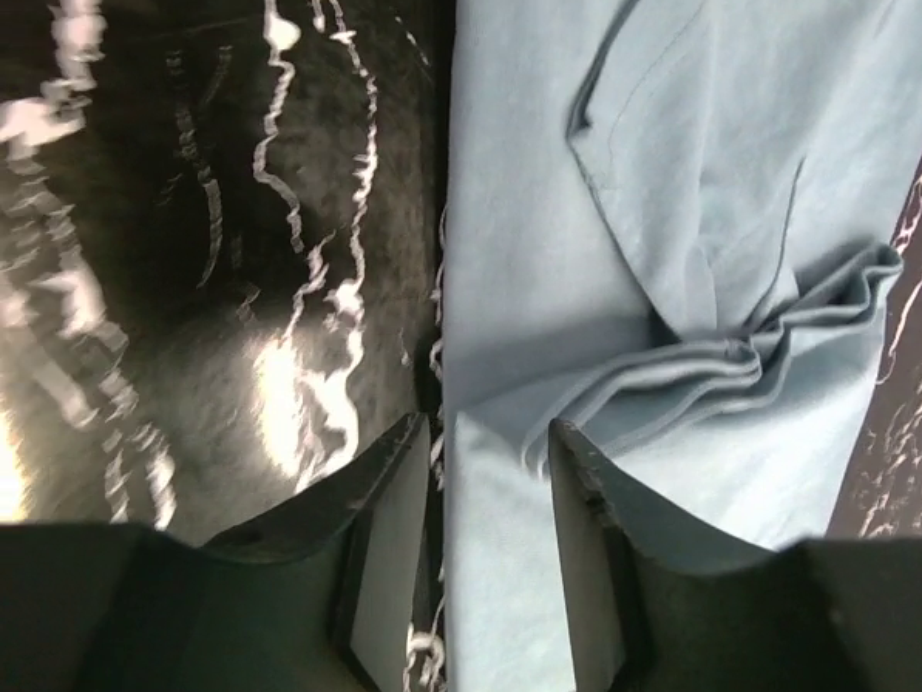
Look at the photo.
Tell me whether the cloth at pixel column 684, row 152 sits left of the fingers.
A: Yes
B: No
B
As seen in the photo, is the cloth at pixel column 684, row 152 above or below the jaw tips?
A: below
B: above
B
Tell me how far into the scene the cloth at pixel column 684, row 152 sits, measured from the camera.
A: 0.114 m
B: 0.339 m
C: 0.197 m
C
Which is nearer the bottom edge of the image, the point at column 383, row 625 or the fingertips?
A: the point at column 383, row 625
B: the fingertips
A
